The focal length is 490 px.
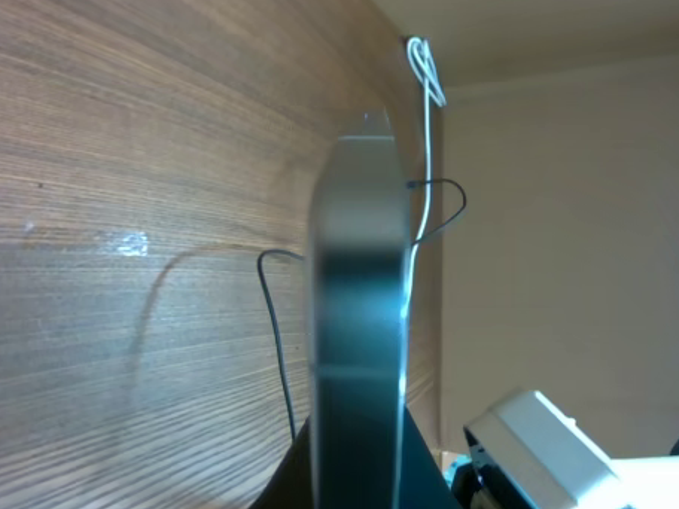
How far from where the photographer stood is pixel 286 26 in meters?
0.532

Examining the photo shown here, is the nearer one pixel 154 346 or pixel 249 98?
pixel 154 346

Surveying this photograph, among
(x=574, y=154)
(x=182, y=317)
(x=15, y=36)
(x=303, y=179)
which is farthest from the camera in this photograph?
(x=574, y=154)

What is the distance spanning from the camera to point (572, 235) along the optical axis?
0.896 metres

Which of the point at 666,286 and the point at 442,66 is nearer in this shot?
the point at 666,286

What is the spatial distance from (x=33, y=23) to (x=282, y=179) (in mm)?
262

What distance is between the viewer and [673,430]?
2.655 feet

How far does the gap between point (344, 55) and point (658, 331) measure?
713 millimetres

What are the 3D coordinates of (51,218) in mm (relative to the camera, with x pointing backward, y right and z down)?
(-309, -180, -23)

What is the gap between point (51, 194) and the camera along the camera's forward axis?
0.309 m

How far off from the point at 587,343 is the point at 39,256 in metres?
0.881

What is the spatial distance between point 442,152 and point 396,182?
0.996 metres

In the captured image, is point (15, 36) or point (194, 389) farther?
point (194, 389)

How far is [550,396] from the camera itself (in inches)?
35.50

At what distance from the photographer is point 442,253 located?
101.2 centimetres

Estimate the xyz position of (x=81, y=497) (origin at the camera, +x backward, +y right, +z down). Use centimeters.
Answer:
(-32.3, -17.0, 16.0)

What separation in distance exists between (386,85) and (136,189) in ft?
1.688

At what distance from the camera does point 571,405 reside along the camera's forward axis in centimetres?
88.4

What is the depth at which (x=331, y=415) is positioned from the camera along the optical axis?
63mm

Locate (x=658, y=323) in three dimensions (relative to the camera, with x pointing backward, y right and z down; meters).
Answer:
(-0.826, 0.569, 0.123)

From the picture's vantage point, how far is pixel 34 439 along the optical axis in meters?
0.299

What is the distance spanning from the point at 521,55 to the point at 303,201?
58.7cm

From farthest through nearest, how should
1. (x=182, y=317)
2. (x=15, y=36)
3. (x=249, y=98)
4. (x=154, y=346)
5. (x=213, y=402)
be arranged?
(x=249, y=98), (x=213, y=402), (x=182, y=317), (x=154, y=346), (x=15, y=36)
